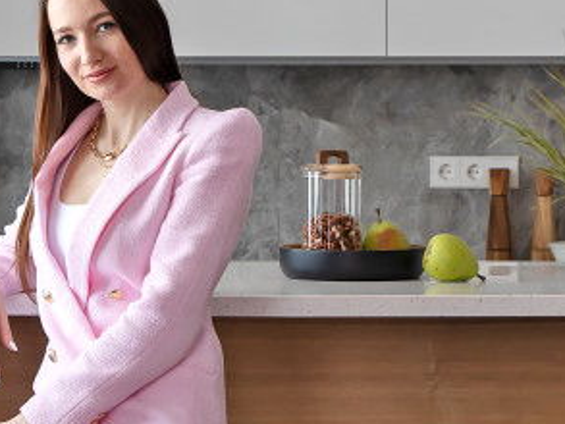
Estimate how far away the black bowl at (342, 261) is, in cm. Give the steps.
Endpoints: (279, 263), (422, 263)
Real span ~ 23.2 cm
Span in pixels = 422 - 279 = 143 px
Focal length ~ 1710 px
Distance = focal length * real span / span in pixels = 1710 * 23.2 / 143 = 277.4 cm
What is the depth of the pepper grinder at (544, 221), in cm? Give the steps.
Endpoints: (546, 170), (542, 261)
Real span ~ 23.9 cm
Span in pixels = sqrt((546 - 542)**2 + (261 - 170)**2) = 91 px
Distance = focal length * real span / span in pixels = 1710 * 23.9 / 91 = 449.1 cm
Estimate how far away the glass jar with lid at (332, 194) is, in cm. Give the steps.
Endpoints: (332, 148), (333, 251)
Real span ~ 17.9 cm
Span in pixels = sqrt((333 - 332)**2 + (251 - 148)**2) = 103 px
Distance = focal length * real span / span in pixels = 1710 * 17.9 / 103 = 297.2 cm
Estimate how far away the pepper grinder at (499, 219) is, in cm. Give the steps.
Endpoints: (499, 167), (499, 260)
Real span ~ 24.3 cm
Span in pixels = 260 - 167 = 93 px
Distance = focal length * real span / span in pixels = 1710 * 24.3 / 93 = 446.8 cm
